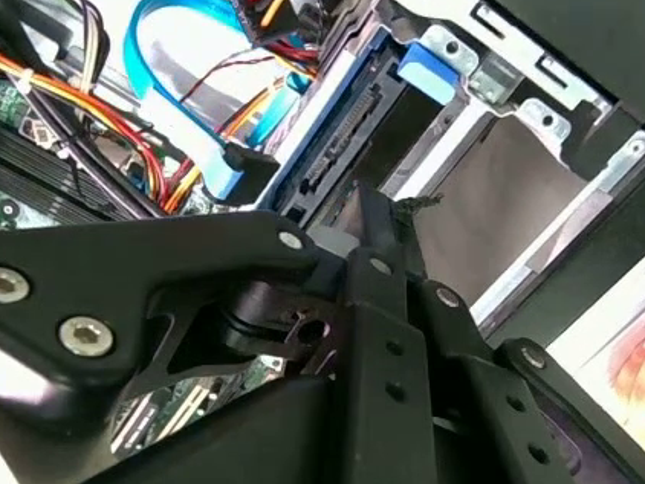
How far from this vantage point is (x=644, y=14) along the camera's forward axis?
148 mm

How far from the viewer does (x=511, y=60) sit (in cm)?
15.8

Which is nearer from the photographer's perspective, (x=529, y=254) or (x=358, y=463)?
(x=358, y=463)

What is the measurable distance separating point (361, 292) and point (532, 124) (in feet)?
0.311

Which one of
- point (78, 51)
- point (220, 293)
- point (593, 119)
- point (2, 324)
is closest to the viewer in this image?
point (2, 324)

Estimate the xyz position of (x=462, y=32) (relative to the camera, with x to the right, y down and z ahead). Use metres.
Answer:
(0.038, -0.056, 0.165)

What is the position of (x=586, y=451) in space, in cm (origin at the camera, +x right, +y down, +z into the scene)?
(4.6, 3.7, 10.5)

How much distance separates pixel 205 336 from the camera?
11.0cm

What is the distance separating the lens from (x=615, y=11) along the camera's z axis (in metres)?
0.148

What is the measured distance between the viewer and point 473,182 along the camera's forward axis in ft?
0.996

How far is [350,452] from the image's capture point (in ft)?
0.226

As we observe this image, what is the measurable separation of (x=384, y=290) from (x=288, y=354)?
0.022 metres

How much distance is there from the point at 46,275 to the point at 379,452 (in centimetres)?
4.7

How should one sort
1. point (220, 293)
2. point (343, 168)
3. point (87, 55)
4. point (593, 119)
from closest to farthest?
point (220, 293) → point (593, 119) → point (343, 168) → point (87, 55)

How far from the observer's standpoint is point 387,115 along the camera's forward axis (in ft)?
0.594

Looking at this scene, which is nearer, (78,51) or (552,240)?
(552,240)

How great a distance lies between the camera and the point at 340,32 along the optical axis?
9.22 inches

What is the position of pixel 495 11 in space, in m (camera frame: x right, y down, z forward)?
(0.043, -0.057, 0.152)

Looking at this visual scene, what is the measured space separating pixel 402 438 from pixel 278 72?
0.908 feet

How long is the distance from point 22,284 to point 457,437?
66mm

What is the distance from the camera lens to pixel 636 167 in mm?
171

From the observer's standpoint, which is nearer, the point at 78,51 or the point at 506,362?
the point at 506,362

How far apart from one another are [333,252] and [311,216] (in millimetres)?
66
